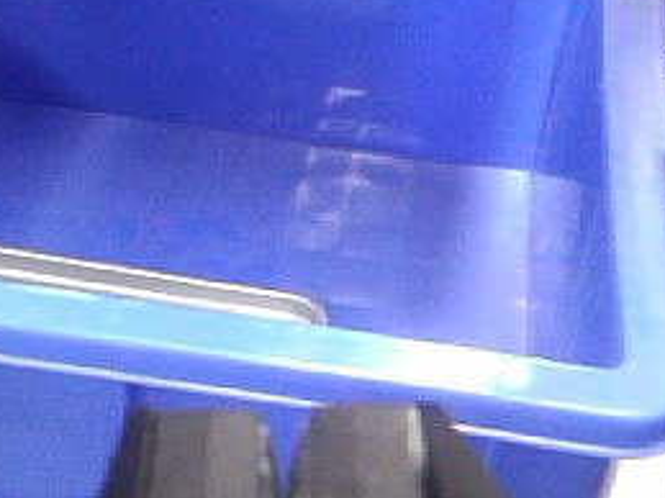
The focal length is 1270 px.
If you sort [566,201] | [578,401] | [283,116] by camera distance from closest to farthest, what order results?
[578,401], [566,201], [283,116]

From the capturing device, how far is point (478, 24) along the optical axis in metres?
0.63

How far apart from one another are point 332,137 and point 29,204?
0.535 feet

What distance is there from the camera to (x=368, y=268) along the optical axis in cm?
60.9

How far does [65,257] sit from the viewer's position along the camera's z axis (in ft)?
1.85

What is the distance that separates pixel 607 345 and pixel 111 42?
0.39 meters

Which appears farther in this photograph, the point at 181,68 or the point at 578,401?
the point at 181,68

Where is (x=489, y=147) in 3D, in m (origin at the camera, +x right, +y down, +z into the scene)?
(0.082, -0.053, 0.669)

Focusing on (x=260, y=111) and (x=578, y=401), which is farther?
(x=260, y=111)

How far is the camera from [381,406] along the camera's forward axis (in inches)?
4.63

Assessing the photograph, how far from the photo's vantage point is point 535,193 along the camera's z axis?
639 mm

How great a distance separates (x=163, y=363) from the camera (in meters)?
0.33

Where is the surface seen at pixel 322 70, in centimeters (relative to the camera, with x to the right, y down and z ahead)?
(-0.5, -9.3, 65.8)

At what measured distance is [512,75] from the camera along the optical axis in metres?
0.64

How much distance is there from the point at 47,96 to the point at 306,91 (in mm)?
148

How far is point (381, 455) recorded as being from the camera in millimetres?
110

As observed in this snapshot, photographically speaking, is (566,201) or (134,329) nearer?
(134,329)

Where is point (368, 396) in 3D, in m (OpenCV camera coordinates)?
(0.009, 0.037, 0.327)

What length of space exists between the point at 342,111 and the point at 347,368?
1.180 ft

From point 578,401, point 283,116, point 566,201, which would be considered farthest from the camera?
point 283,116

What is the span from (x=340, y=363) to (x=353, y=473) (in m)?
0.22

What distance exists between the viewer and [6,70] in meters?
0.69

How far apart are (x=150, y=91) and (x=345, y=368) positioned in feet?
1.28
